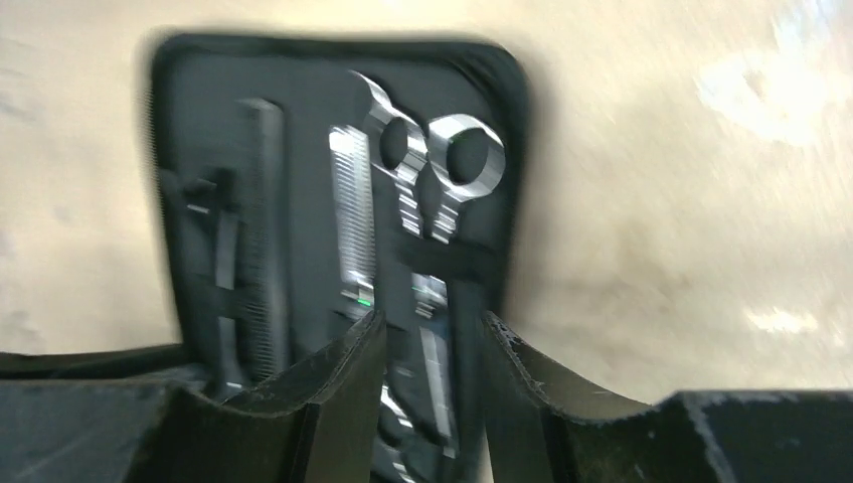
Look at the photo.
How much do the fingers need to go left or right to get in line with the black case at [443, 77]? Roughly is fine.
5 mm right

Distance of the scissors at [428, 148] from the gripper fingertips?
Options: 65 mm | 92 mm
65 mm

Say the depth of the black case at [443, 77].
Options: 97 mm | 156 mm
156 mm

